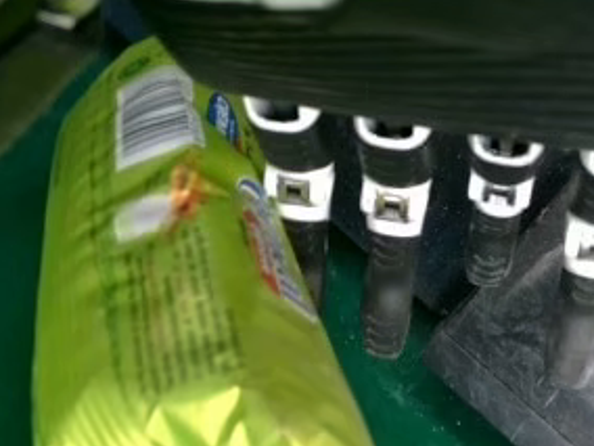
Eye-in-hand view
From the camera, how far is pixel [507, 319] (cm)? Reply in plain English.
Roughly 21.2 cm.
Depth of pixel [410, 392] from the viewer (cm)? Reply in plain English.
Roughly 23.0 cm.
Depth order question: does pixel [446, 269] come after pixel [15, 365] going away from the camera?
Yes
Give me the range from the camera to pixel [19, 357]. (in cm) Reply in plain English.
Its depth is about 15.3 cm.
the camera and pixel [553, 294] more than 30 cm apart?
No
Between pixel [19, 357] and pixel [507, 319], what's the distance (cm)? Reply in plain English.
Roughly 13.2 cm in a straight line.
